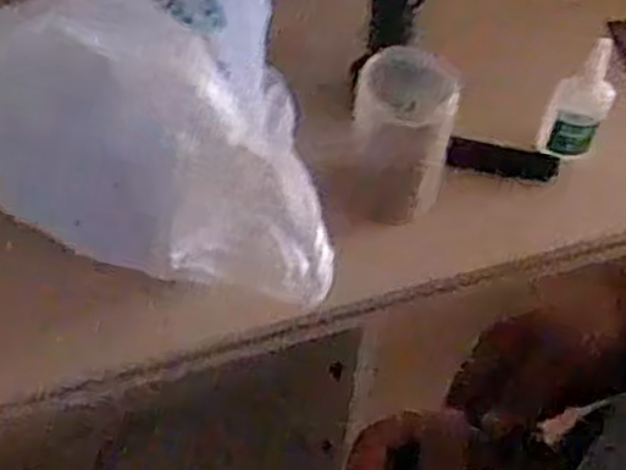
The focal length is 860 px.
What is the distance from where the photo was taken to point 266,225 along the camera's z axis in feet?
2.199

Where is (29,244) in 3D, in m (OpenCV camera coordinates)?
(-0.253, 0.009, 0.776)

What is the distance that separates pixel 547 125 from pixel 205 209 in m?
0.386

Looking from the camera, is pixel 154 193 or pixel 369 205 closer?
pixel 154 193

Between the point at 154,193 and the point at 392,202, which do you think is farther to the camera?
the point at 392,202

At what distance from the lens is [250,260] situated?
0.655 m

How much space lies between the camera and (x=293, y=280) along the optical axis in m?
0.653

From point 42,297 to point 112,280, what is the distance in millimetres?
63

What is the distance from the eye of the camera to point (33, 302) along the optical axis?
0.761m

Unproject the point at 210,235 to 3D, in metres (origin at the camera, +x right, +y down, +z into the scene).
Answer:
(-0.078, 0.000, 0.654)

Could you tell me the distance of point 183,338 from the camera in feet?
2.584

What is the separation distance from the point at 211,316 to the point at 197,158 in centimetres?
18.7

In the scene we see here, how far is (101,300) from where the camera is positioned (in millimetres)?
782

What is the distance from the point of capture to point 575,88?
2.754 ft

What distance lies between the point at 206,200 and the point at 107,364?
0.201 metres

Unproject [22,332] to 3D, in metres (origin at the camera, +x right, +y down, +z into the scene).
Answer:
(-0.251, 0.084, 0.750)

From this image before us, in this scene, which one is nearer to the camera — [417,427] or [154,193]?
[417,427]

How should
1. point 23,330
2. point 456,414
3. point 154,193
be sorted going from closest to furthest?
point 456,414 → point 154,193 → point 23,330

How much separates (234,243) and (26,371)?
23.2cm

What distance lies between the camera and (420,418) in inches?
22.03

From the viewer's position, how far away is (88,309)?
0.776 meters

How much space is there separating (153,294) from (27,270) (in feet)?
0.367

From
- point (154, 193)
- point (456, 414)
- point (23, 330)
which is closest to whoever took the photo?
point (456, 414)
